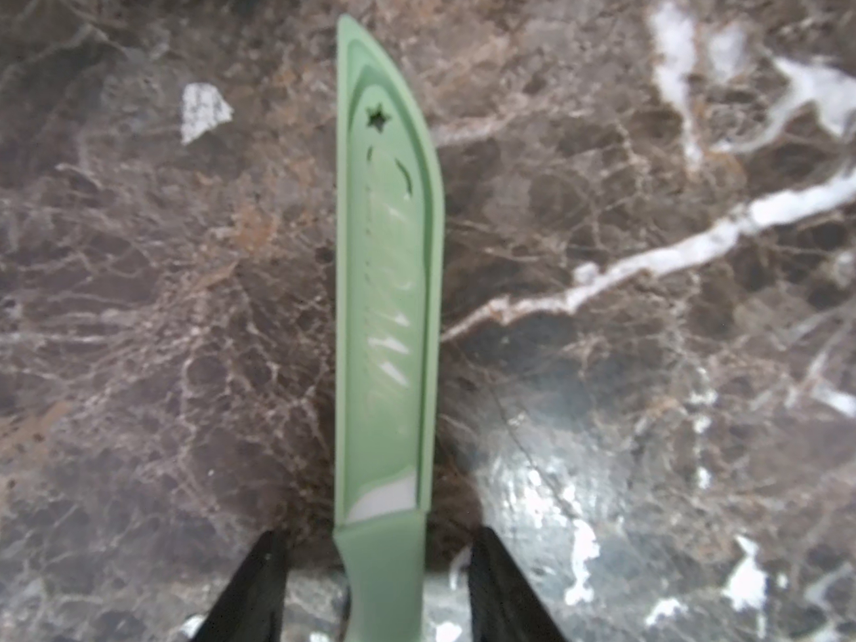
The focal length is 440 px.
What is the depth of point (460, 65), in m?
0.077
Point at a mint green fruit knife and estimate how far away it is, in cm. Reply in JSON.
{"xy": [390, 202], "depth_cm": 8.0}
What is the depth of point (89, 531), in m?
0.095
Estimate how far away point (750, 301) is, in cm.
8.4
